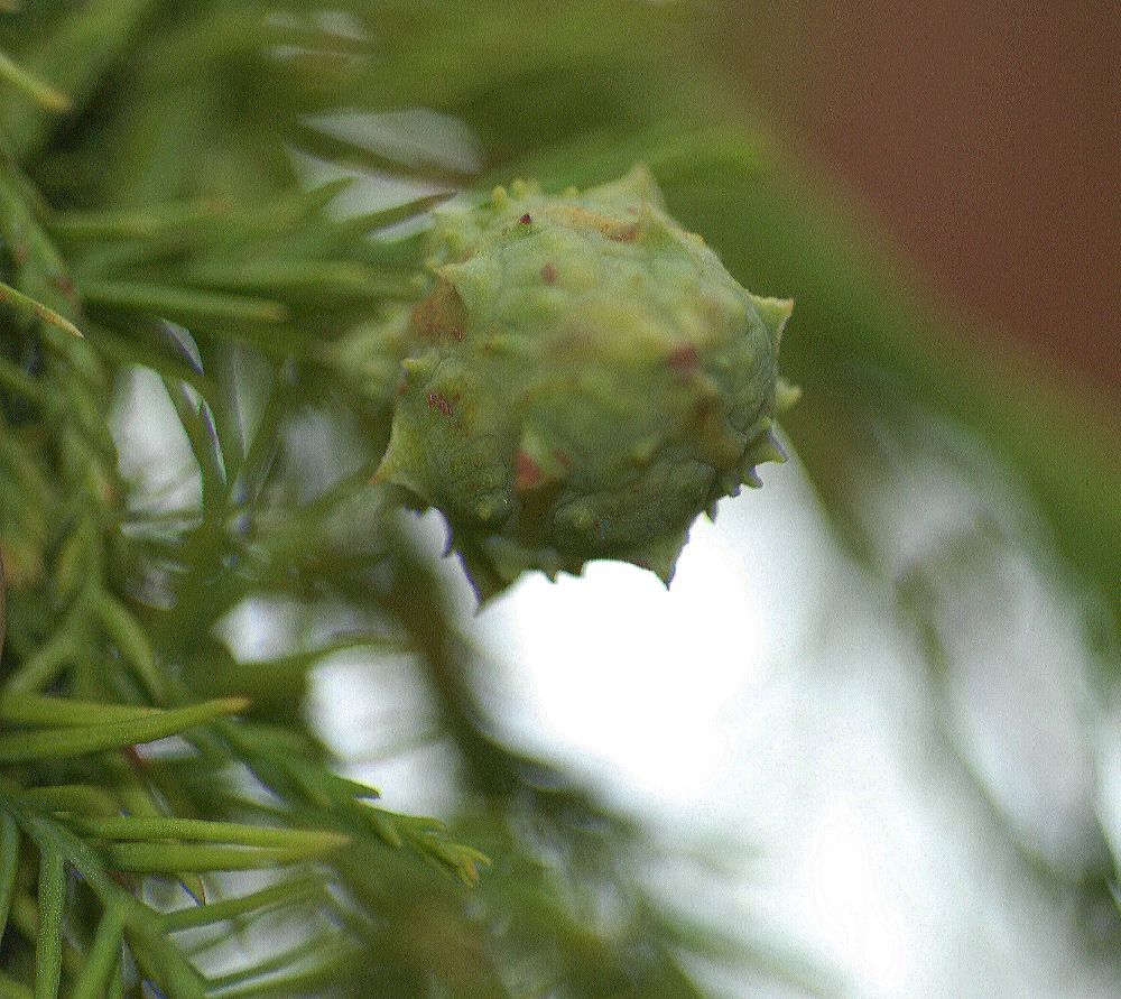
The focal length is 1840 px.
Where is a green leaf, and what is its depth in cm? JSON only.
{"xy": [206, 832], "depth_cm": 8.8}
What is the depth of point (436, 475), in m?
0.089
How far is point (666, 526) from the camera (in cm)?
8.7
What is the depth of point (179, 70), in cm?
11.4
